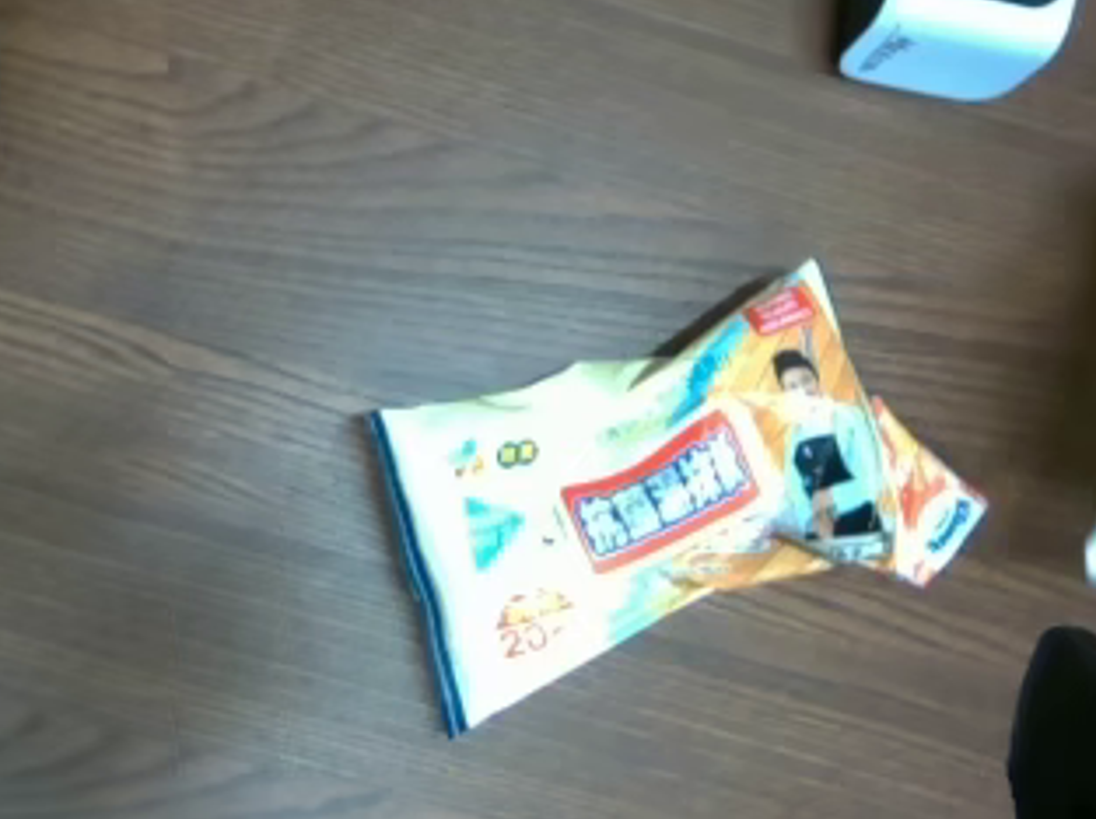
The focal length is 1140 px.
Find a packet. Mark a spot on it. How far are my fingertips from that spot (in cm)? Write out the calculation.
Where the fingertips would meet: at (385, 693), depth: about 9.5 cm
Packet: at (639, 484), depth: about 47.1 cm
Forward = object depth - fingertip depth = 47.1 - 9.5 = 37.6 cm
Right of the fingertips: about 10.1 cm
Down from the fingertips: about 4.7 cm
Total distance = sqrt(forward^2 + right^2 + down^2) = sqrt(37.6^2 + 10.1^2 + 4.7^2) = 39.2 cm
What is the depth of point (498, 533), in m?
0.468
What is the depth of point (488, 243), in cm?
52.6
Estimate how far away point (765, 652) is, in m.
0.509
